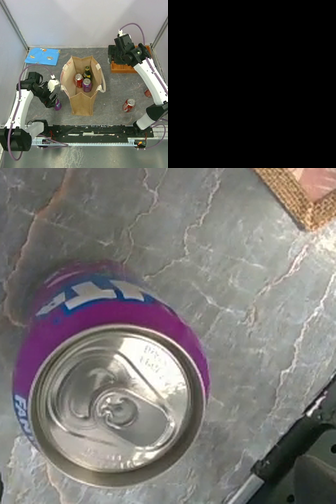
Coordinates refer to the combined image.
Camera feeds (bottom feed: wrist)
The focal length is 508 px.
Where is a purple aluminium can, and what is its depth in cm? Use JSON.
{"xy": [106, 387], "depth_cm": 14.9}
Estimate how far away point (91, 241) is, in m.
0.242
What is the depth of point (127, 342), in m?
0.147
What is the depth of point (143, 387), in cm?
15.2
